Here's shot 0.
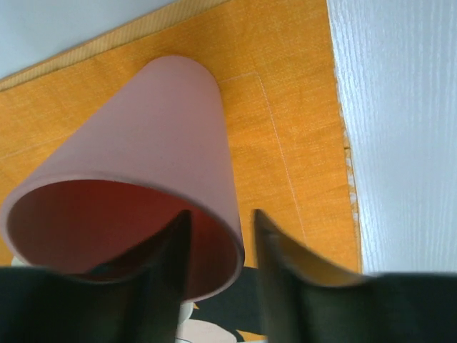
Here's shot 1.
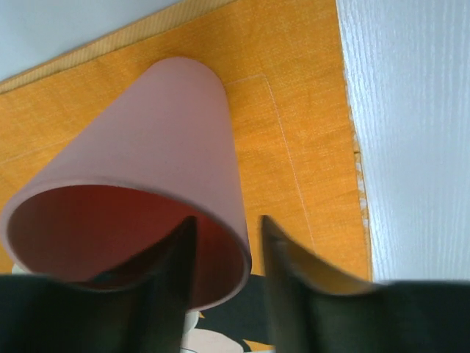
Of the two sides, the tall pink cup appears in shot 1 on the left.
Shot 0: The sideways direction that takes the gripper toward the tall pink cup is left.
